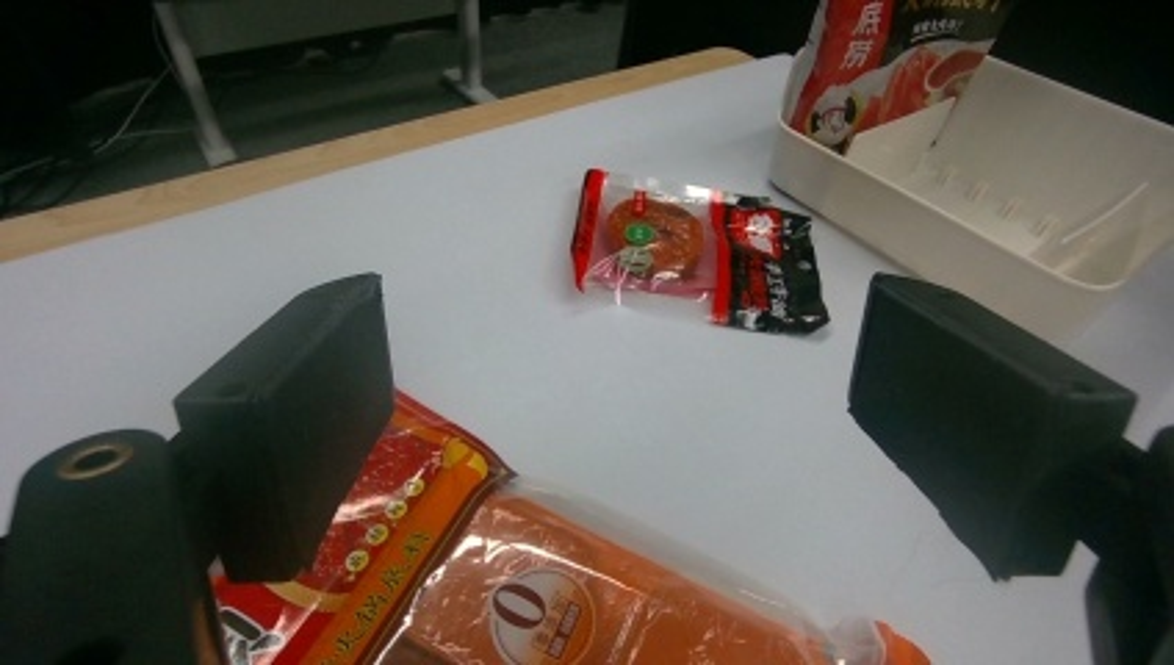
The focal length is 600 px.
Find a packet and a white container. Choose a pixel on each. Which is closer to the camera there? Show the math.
Packet: at (682, 242), depth ≈ 36.0 cm
White container: at (1003, 189), depth ≈ 43.1 cm
Compare the depths: 36.0 < 43.1
Closer: packet
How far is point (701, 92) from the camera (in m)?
0.554
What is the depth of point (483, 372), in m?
0.301
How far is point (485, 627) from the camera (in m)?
0.200
